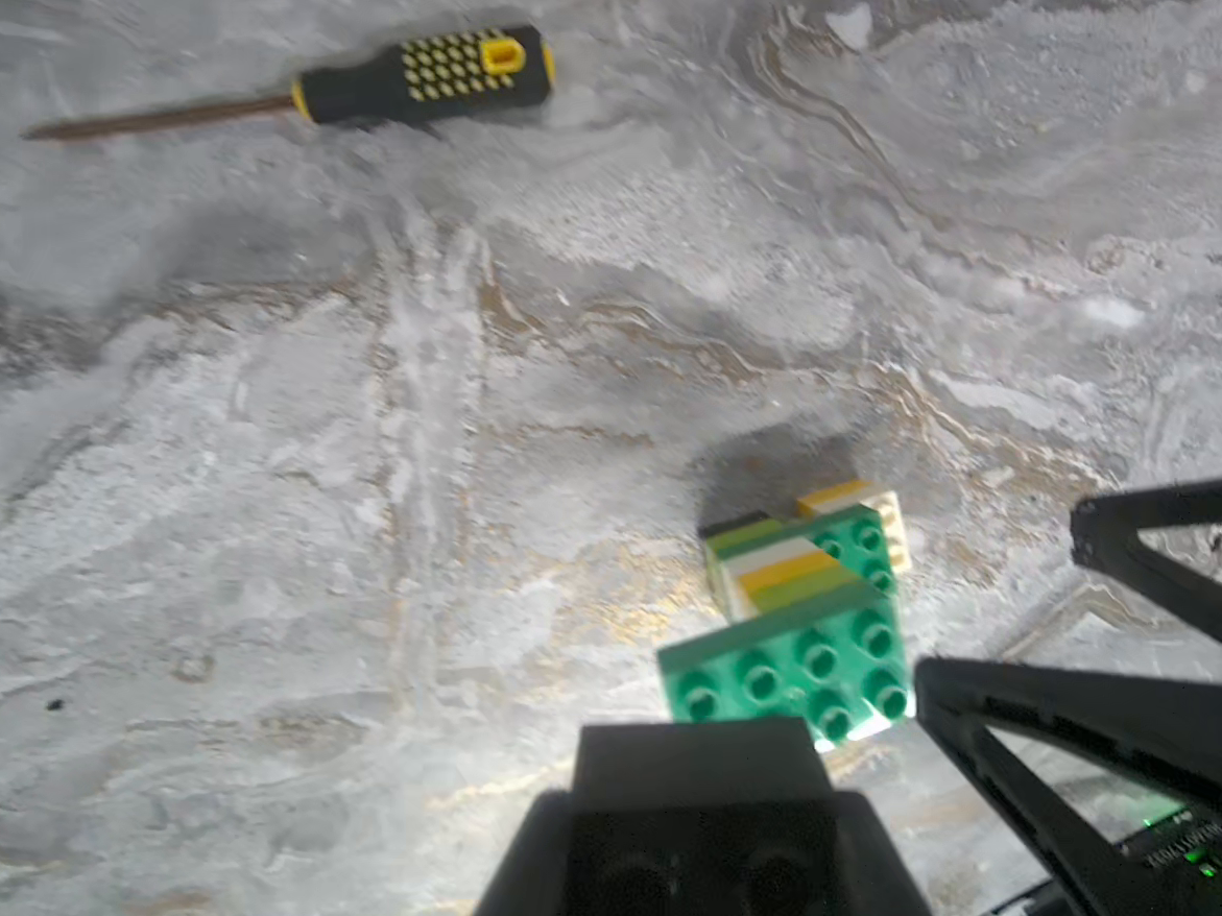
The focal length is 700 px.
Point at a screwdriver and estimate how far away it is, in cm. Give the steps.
Location: (469, 71)
Edge pixels: (72, 140), (552, 59)
Size in pixels = √((552 - 72)² + (140 - 59)²) = 487 px
Actual size ≈ 17.9 cm
Distance from the camera = focal length × actual size / size in pixels = 700 × 17.9 / 487 = 25.7 cm
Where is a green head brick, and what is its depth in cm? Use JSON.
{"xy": [810, 663], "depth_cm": 18.1}
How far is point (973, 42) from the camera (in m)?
0.32
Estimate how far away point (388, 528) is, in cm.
28.6
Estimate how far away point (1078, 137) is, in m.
0.33
